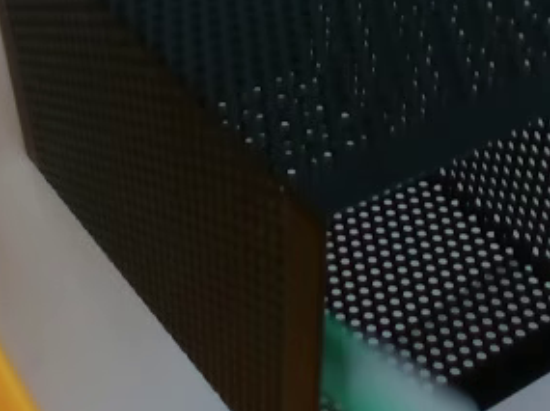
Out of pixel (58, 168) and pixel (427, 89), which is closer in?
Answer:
Pixel (427, 89)
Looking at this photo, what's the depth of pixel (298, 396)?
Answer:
177 millimeters
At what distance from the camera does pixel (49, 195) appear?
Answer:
269 millimeters
